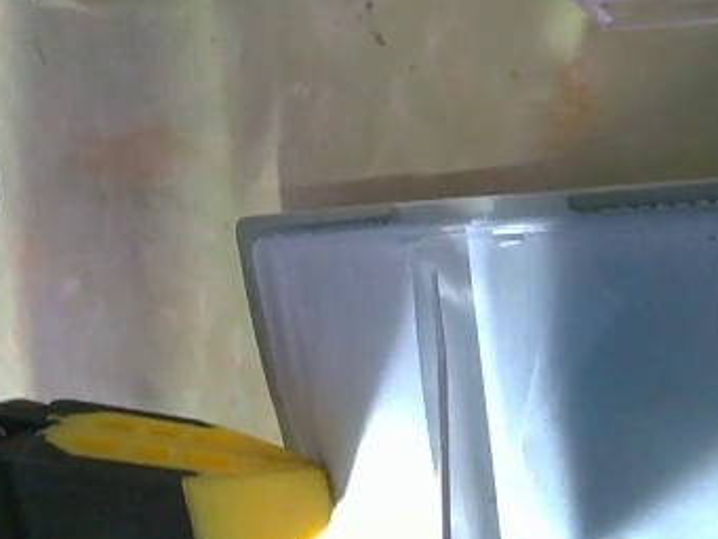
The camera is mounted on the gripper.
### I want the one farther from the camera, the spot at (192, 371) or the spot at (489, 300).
the spot at (192, 371)

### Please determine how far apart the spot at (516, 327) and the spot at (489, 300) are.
about 0.8 cm

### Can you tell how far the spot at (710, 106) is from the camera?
about 11.4 cm

